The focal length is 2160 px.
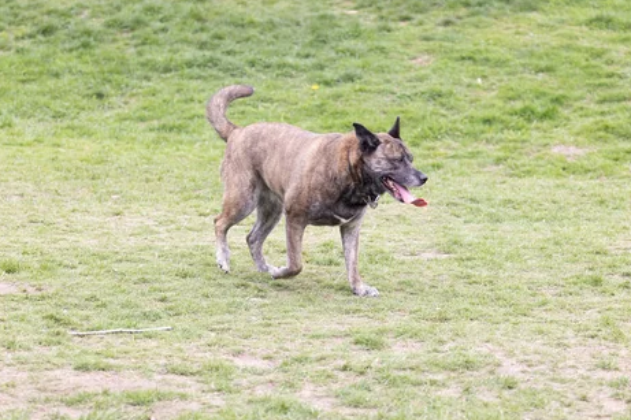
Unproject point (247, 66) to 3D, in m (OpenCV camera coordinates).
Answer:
(-1.14, -2.39, 35.94)

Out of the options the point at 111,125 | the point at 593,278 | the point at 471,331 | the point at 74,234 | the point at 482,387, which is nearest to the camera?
the point at 482,387

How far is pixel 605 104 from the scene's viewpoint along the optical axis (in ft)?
106

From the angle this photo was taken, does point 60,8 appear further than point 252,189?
Yes

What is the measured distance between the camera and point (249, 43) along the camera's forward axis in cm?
3760

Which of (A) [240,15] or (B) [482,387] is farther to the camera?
(A) [240,15]

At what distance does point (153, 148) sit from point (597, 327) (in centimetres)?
1596

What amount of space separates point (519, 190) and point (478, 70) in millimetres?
9382

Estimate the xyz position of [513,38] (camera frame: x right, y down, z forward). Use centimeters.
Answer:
(338, -291, 3685)

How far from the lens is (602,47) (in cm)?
3585

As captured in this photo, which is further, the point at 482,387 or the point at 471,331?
the point at 471,331

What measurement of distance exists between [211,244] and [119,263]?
212cm

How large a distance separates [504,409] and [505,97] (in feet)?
71.2

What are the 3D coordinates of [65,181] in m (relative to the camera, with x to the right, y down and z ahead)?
(-2.99, -0.34, 25.86)

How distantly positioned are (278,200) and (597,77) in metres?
15.8

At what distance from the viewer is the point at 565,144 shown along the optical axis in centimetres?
2983

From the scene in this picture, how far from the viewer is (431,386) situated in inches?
481

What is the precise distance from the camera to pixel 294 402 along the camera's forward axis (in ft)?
37.5

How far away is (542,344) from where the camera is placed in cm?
1393

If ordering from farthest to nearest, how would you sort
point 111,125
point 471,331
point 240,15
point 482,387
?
1. point 240,15
2. point 111,125
3. point 471,331
4. point 482,387

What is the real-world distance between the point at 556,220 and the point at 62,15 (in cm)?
1919

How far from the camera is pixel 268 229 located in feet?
62.7

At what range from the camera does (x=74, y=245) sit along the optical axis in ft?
64.4
